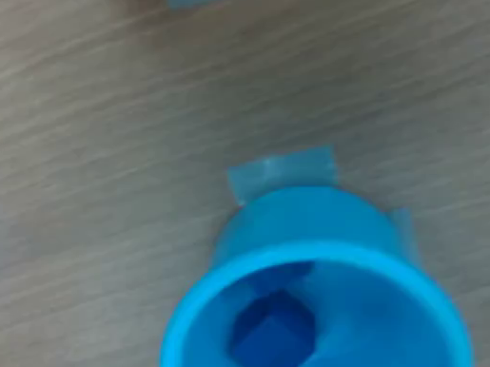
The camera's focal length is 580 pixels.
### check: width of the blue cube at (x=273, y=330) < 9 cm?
yes

